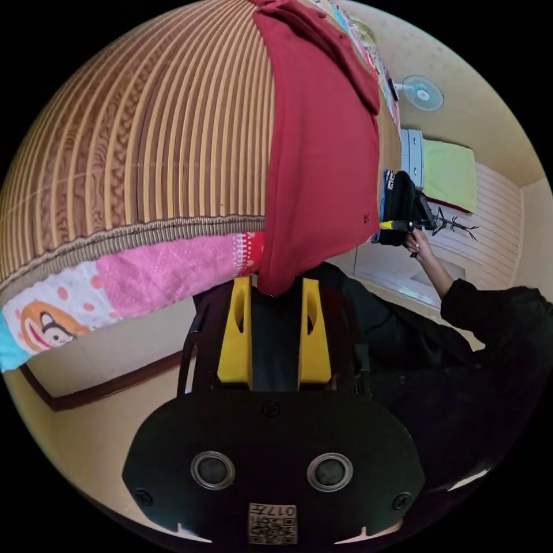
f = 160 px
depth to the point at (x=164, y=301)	164 mm.
